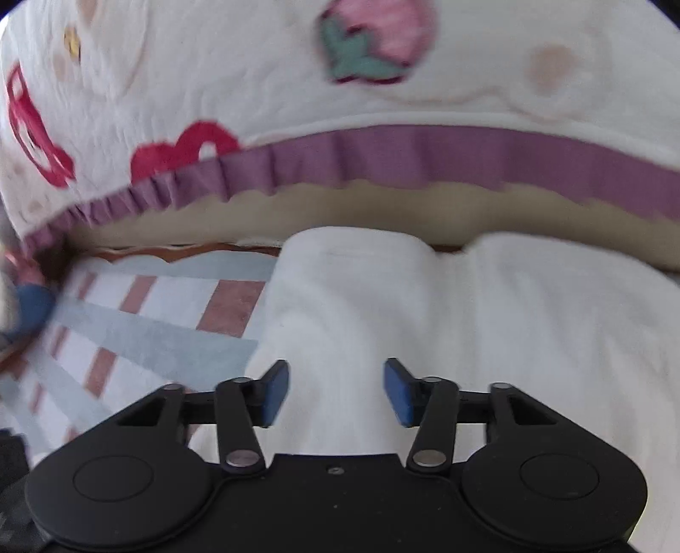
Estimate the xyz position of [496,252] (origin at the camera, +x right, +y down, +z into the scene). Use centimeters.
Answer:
(11.4, -2.7, 21.1)

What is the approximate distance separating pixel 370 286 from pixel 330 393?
0.255ft

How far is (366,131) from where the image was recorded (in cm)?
18.9

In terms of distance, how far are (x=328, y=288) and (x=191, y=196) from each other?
7.37 inches

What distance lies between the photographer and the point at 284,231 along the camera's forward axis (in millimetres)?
303

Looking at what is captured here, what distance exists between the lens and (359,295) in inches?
8.72

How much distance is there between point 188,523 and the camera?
0.04 m

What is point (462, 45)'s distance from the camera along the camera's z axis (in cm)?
12.2

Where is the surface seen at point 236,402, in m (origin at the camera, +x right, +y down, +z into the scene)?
(-0.027, 0.030, 0.079)

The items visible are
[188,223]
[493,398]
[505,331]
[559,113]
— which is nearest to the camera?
[493,398]

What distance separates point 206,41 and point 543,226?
0.936 feet

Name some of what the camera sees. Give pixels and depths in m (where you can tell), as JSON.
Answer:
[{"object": "checked blanket", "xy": [170, 323]}, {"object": "quilt", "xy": [255, 84], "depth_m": 0.184}]

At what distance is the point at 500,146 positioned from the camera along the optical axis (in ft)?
0.53

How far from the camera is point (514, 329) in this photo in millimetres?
181

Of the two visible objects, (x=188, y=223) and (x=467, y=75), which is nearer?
(x=467, y=75)

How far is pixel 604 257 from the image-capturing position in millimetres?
173

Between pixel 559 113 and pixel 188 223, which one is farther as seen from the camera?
pixel 188 223

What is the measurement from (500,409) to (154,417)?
0.305 feet
